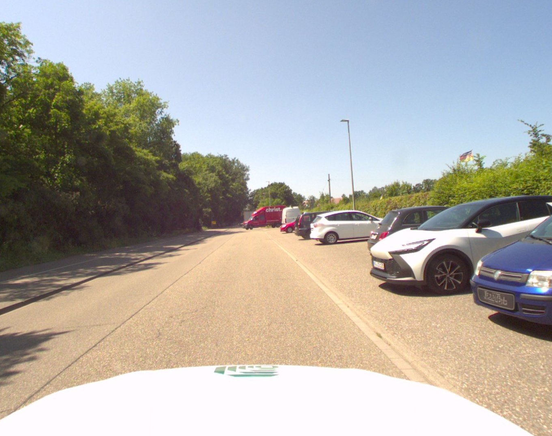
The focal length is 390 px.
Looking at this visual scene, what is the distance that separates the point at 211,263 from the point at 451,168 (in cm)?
1173

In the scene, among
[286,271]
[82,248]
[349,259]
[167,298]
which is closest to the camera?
[167,298]

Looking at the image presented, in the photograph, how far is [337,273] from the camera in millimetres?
10144

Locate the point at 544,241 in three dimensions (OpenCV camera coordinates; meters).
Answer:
(3.27, 0.28, 5.21)

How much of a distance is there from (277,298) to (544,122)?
10957 millimetres

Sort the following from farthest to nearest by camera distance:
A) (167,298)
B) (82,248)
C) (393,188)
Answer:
(393,188), (82,248), (167,298)

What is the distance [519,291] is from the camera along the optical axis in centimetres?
471

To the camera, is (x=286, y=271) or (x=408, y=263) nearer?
(x=408, y=263)

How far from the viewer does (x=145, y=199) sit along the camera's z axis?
3640cm

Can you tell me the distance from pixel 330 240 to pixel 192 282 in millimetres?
11156

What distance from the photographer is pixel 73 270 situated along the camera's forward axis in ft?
44.7

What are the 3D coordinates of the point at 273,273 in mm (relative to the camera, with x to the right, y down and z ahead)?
(-142, 1477, 10747)

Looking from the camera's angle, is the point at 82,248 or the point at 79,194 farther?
the point at 82,248

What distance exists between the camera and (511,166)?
13.4 metres

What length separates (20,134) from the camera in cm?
2478

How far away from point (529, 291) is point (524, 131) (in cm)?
1099

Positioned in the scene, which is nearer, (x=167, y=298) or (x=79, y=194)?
(x=167, y=298)

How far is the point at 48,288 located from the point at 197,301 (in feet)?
16.6

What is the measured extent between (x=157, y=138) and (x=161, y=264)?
3679 centimetres

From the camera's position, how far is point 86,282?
11.1 m

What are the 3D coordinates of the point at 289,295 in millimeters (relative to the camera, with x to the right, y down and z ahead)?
(204, 1458, 7602)

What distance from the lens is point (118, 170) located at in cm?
2560

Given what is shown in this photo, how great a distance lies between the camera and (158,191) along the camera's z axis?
38614mm
